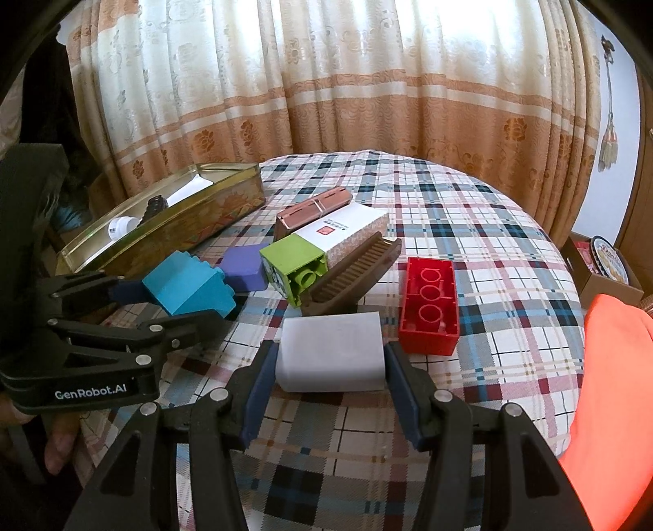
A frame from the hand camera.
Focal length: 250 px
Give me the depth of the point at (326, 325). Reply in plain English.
Roughly 12.5cm from the viewpoint.
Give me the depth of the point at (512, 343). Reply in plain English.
Roughly 11.3cm from the viewpoint.
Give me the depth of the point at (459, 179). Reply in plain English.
Roughly 29.8cm from the viewpoint.
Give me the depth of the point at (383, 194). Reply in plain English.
Roughly 29.1cm from the viewpoint.
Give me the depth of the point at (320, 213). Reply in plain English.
Roughly 20.0cm from the viewpoint.
